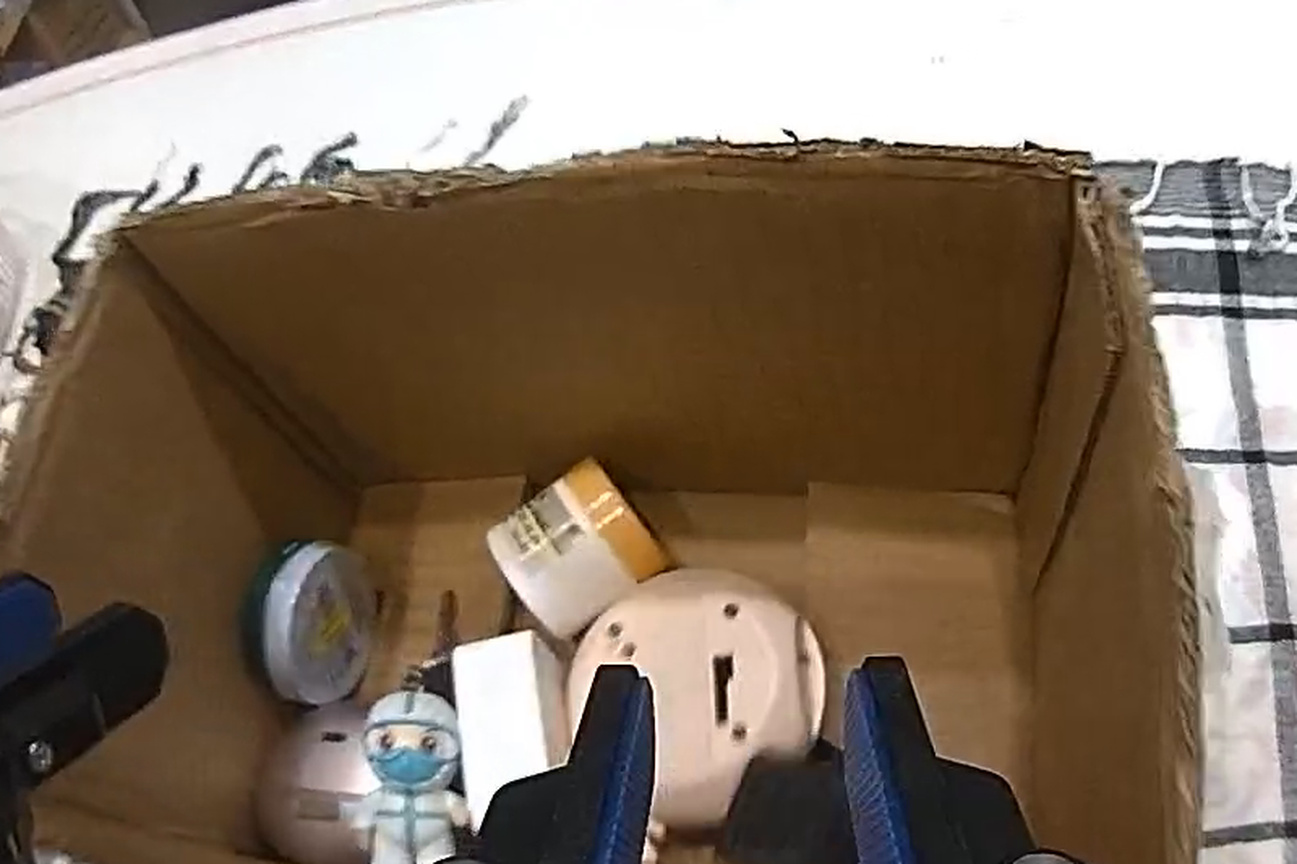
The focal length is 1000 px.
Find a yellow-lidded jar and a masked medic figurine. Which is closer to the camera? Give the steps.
Yellow-lidded jar: pixel (576, 556), depth ≈ 26.5 cm
Masked medic figurine: pixel (409, 780), depth ≈ 23.1 cm
Depths: 23.1 < 26.5
Answer: masked medic figurine
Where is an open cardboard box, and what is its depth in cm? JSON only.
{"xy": [600, 308], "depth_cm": 22.7}
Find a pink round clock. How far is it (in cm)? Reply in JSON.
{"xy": [706, 683], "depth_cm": 24.7}
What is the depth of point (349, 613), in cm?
28.4
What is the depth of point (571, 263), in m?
0.213
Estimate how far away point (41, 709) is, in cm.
11.8
